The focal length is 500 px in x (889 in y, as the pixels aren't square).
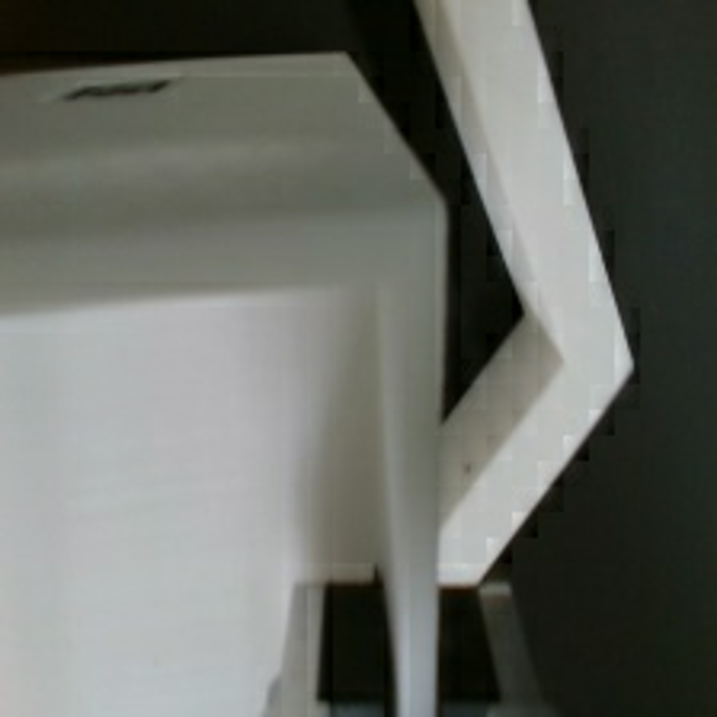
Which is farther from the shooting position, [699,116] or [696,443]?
[696,443]

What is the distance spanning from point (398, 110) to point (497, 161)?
0.038m

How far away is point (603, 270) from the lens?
0.543ft

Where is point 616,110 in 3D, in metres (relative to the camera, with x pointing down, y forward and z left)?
(-0.050, 0.187, -0.093)

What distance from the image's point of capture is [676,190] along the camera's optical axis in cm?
19.8

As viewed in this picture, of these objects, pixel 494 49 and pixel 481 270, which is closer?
pixel 494 49

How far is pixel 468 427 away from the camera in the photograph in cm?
18.8

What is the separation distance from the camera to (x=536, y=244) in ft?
0.521

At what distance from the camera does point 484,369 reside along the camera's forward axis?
0.644 ft

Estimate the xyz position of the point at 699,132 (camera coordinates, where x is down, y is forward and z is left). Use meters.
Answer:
(-0.048, 0.195, -0.130)

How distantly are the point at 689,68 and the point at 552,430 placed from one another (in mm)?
95

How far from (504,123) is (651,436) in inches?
4.88

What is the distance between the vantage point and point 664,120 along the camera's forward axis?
19.1cm

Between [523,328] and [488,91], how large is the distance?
6.4cm

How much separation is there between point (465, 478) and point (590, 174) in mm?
80

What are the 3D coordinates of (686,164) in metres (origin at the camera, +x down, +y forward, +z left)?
(-0.041, 0.197, -0.126)

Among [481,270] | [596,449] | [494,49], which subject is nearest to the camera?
[494,49]

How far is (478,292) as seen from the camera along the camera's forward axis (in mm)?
191

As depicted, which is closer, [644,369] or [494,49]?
[494,49]

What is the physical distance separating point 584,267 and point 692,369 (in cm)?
9.0

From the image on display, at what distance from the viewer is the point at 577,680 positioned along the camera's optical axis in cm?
24.0

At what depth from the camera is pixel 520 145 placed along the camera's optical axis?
15.1 centimetres

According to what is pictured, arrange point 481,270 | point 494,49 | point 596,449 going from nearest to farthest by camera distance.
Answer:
1. point 494,49
2. point 481,270
3. point 596,449
